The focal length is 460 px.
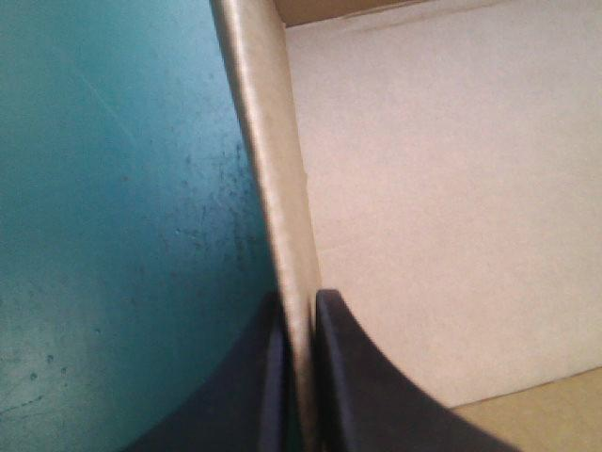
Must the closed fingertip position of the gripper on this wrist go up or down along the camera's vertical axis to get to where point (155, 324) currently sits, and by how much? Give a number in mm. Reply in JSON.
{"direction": "down", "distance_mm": 43}

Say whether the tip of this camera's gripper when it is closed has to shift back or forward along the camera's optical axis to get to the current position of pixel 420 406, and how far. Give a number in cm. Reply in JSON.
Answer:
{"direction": "back", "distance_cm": 5.2}

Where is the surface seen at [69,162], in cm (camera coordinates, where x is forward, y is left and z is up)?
(28.8, 14.0, 2.5)

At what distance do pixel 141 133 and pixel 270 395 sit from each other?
252 mm

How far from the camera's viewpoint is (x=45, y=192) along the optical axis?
0.936ft

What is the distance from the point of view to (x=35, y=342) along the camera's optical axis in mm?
277

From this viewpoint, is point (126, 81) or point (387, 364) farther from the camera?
point (126, 81)

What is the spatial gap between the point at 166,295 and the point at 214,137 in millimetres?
103

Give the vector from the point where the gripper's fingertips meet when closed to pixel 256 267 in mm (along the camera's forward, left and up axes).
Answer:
(174, 27, -10)

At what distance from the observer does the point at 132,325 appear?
0.283 meters

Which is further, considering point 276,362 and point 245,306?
point 245,306

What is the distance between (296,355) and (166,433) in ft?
0.135

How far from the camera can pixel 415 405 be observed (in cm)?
6.8

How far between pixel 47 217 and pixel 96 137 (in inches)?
2.22

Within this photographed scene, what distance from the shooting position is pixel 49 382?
27.6 cm

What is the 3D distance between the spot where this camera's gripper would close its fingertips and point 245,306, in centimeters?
17.8

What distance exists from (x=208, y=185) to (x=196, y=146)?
0.026m

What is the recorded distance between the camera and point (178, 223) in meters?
0.292

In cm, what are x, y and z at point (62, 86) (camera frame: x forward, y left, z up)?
(29.3, 14.6, 7.3)

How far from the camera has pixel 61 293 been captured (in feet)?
0.921

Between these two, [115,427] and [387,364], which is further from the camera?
[115,427]

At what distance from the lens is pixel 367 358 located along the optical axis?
0.083 m

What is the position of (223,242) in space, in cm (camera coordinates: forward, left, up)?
(29.4, 4.7, -2.5)

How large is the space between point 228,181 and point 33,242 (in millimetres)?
121

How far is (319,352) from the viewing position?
0.100m
